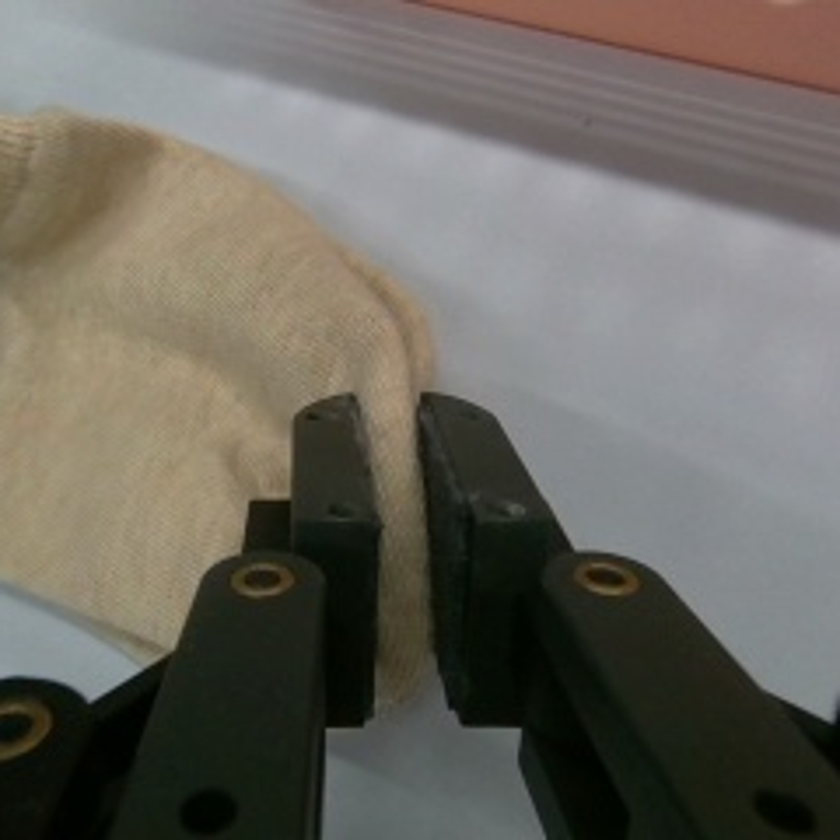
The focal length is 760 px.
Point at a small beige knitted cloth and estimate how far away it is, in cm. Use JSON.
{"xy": [68, 453], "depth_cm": 11.4}
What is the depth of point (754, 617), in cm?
10.6
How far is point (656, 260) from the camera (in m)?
0.130
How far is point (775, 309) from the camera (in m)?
0.122
